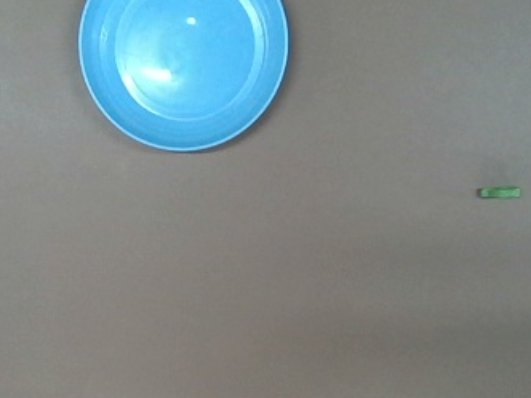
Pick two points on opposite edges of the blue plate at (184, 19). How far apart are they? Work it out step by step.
True size ~ 19.8 cm
Opposite edges: (79, 43), (287, 43)
Size in the image = 287 - 79 = 208 px
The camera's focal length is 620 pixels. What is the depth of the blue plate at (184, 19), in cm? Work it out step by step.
Distance = focal length * true size / size in the image = 620 * 19.8 / 208 = 59.0 cm
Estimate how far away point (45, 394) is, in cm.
67.6
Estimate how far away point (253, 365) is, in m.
0.657
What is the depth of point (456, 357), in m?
0.642
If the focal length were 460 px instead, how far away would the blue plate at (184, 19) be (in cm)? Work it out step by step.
Distance = focal length * true size / size in the image = 460 * 19.8 / 208 = 43.8 cm
